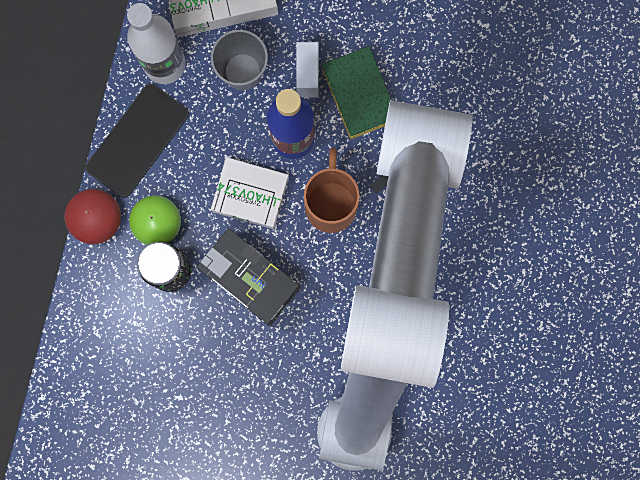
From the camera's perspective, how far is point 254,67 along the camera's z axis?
167.8 centimetres

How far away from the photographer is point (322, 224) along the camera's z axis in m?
1.576

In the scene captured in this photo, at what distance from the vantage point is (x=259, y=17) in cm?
168.2

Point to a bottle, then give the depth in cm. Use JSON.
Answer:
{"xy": [155, 45], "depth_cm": 152.0}

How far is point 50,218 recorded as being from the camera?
260.2 centimetres

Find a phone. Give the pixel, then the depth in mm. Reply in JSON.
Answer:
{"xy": [137, 140], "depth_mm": 1663}

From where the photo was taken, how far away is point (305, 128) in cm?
152.1

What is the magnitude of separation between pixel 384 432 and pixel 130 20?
0.601m

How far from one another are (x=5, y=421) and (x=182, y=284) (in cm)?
110.8

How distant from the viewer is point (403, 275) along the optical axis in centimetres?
104.9

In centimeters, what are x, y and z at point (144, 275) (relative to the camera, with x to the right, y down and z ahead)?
(-22.6, 4.6, 153.1)

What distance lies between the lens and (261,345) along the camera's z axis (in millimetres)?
1639

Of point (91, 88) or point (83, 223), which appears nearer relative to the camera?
point (83, 223)

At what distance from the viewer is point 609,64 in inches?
66.17

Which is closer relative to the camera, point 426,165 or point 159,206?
point 426,165

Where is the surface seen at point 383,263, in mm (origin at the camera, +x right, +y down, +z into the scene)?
(57, 21, 1066)

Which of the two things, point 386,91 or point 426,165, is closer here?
point 426,165

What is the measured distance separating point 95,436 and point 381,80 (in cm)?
62.8

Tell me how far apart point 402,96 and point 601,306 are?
1.321 feet
